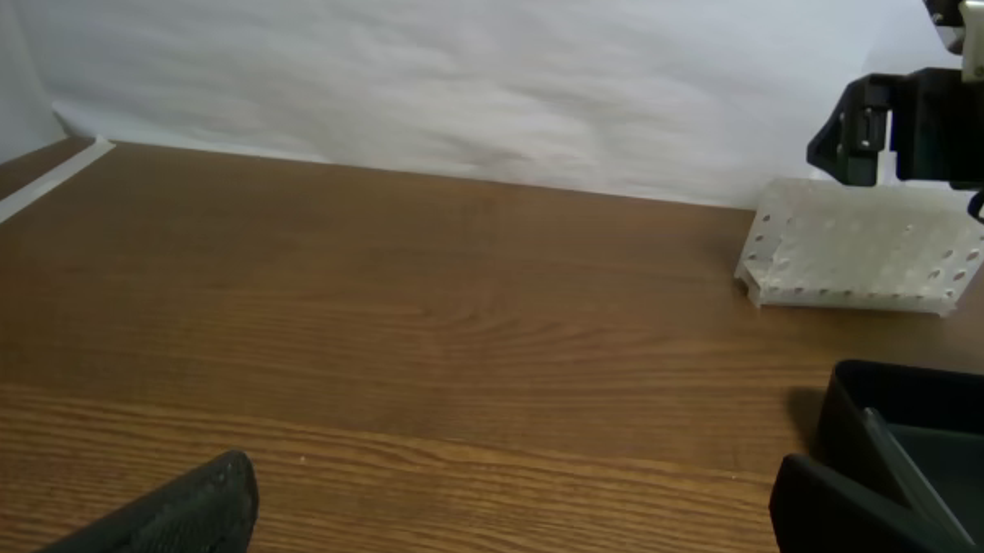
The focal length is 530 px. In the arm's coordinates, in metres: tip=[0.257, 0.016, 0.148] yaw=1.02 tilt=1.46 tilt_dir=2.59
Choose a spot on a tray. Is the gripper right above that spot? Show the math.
Tray: at (957, 429)
Where the gripper would land: below the picture
Error right in the picture: about 0.289 m
Error up in the picture: about 0.179 m
Picture right, in the arm's axes = (cos(yaw), sin(yaw)) = (cos(1.02), sin(1.02)) = (0.523, 0.852)
Picture up, in the arm's axes = (-sin(yaw), cos(yaw)) = (-0.852, 0.523)
Move = error right * picture right + error up * picture up = 0.289 * (0.523, 0.852) + 0.179 * (-0.852, 0.523) = (-0.001, 0.340) m
Goal = tip + move = (0.257, 0.016) + (-0.001, 0.340) = (0.256, 0.356) m
Length of the move = sqrt((-0.001)^2 + 0.340^2) = 0.340 m
Lined up (within 0.02 m)? 0.340 >= 0.02, so no
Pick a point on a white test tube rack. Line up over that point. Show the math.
White test tube rack: at (863, 249)
Where the gripper would land: below the picture
Error right in the picture: about 0.283 m
Error up in the picture: about 0.321 m
Picture right, in the arm's axes = (cos(yaw), sin(yaw)) = (cos(1.02), sin(1.02)) = (0.523, 0.852)
Picture up, in the arm's axes = (-sin(yaw), cos(yaw)) = (-0.852, 0.523)
Move = error right * picture right + error up * picture up = 0.283 * (0.523, 0.852) + 0.321 * (-0.852, 0.523) = (-0.125, 0.409) m
Goal = tip + move = (0.257, 0.016) + (-0.125, 0.409) = (0.132, 0.425) m
Length of the move = sqrt((-0.125)^2 + 0.409^2) = 0.428 m
Already lined up (within 0.02 m)? 0.428 >= 0.02, so no
